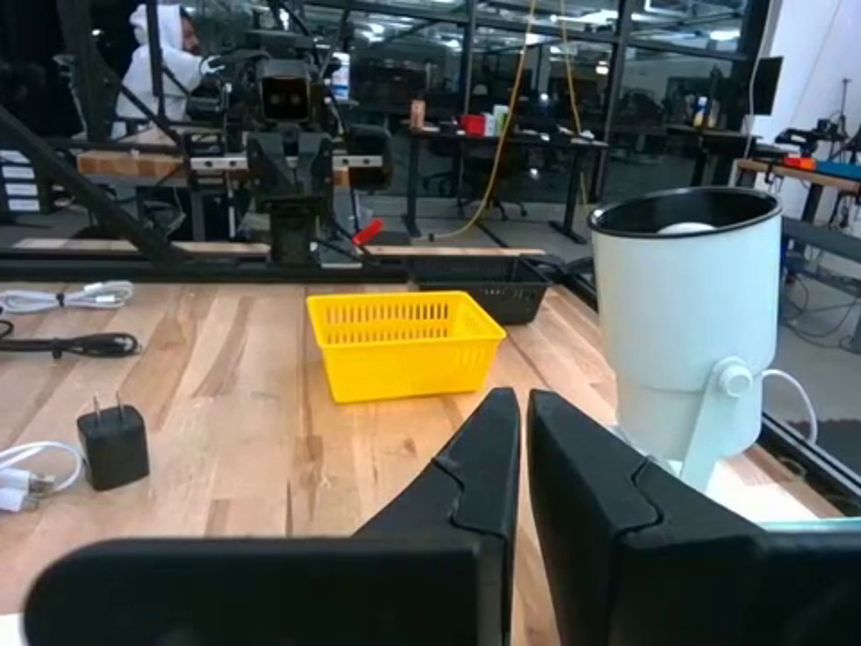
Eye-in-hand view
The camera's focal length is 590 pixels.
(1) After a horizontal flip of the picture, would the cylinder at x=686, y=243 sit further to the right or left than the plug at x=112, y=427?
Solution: left
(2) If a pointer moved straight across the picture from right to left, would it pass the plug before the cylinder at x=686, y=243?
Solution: no
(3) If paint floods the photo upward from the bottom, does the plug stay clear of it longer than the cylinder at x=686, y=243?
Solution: no
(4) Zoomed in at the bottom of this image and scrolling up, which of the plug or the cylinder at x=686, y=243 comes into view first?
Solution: the plug
